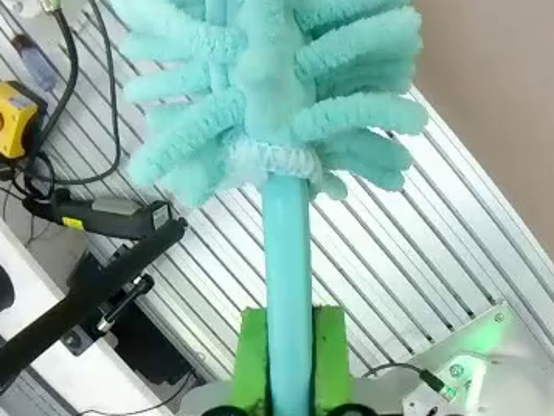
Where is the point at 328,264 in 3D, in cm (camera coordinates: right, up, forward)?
(6.0, -6.6, 64.9)

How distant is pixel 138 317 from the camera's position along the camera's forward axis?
76.2 cm

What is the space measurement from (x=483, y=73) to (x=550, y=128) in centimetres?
6.5

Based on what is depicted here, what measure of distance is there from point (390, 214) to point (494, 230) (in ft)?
0.38

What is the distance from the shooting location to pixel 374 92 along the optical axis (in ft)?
0.38

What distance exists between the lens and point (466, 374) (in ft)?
1.95

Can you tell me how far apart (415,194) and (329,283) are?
0.15 meters

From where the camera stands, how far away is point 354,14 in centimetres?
10.5

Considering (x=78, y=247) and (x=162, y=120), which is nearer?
(x=162, y=120)

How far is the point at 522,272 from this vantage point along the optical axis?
22.38 inches

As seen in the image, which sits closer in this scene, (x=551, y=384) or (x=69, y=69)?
(x=551, y=384)

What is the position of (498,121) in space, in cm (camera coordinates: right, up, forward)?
(16.7, 6.5, 39.6)

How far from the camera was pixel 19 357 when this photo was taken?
355 mm

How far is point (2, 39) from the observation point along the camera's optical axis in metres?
0.70

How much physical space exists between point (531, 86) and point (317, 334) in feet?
1.08

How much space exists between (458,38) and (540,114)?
0.08 meters

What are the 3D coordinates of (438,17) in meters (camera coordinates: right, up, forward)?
(0.119, 0.140, 0.385)

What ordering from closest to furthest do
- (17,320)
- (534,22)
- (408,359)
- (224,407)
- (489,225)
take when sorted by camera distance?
(224,407) → (534,22) → (489,225) → (408,359) → (17,320)

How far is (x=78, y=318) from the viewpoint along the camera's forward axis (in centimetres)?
41.7

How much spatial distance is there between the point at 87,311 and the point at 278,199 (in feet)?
1.19

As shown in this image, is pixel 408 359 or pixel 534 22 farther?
pixel 408 359

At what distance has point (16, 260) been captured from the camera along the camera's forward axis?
0.69 meters

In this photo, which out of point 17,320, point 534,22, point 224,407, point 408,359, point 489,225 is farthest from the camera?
point 17,320
